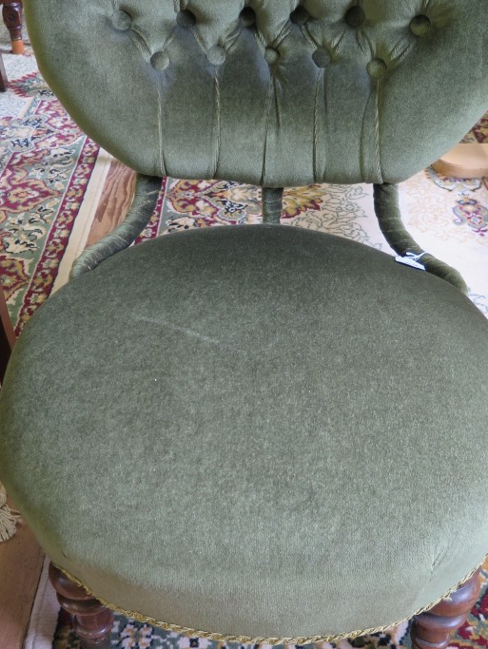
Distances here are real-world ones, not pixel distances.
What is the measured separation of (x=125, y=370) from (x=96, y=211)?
0.97m

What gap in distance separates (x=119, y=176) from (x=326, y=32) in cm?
96

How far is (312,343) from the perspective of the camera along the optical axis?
0.68 meters

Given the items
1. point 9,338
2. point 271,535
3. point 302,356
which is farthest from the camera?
point 9,338

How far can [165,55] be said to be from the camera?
2.57 feet

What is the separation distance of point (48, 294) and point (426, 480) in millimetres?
926

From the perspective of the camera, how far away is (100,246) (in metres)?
0.83

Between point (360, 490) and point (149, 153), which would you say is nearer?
point (360, 490)

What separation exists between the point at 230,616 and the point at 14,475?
0.70 feet

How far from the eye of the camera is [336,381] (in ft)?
2.11

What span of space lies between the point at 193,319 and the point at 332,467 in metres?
0.21

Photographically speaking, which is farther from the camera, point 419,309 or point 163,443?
point 419,309

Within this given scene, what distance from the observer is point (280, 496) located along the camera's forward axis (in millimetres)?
567

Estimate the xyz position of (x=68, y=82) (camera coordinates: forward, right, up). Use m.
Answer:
(0.75, -0.18, 0.25)

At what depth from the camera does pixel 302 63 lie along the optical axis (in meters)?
0.79

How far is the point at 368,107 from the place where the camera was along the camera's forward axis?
779 millimetres

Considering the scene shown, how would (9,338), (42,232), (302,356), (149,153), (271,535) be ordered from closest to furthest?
1. (271,535)
2. (302,356)
3. (149,153)
4. (9,338)
5. (42,232)

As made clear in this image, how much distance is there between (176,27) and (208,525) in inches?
20.8

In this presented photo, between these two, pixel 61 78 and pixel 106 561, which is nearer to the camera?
pixel 106 561

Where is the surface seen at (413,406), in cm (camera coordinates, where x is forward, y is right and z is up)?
(62, 14, -7)

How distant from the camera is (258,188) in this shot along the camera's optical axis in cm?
162

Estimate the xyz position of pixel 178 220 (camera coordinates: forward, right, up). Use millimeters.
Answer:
(1521, -137, 218)

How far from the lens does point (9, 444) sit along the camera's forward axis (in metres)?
0.64
